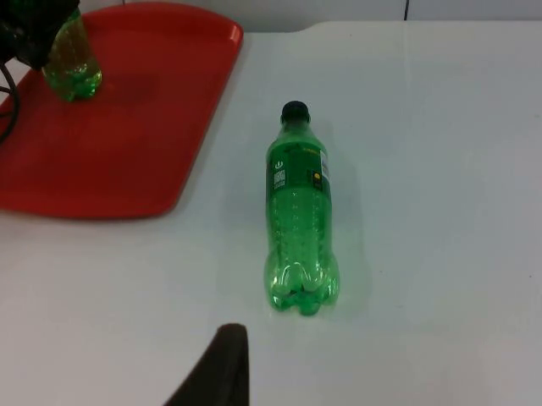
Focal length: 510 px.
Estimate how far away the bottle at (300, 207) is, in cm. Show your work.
Real span ~ 5.7 cm
Edge pixels: (266, 211), (330, 205)
Span in the image = sqrt((330 - 266)**2 + (211 - 205)**2) = 64 px
Depth = focal length * real span / span in the image = 510 * 5.7 / 64 = 45.4 cm
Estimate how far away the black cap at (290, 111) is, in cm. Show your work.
Real span ~ 2.7 cm
Edge pixels: (282, 112), (307, 111)
Span in the image = sqrt((307 - 282)**2 + (112 - 111)**2) = 25 px
Depth = focal length * real span / span in the image = 510 * 2.7 / 25 = 55.1 cm
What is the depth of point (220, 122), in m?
0.605
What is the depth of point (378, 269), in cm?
46.0
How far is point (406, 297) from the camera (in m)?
0.440
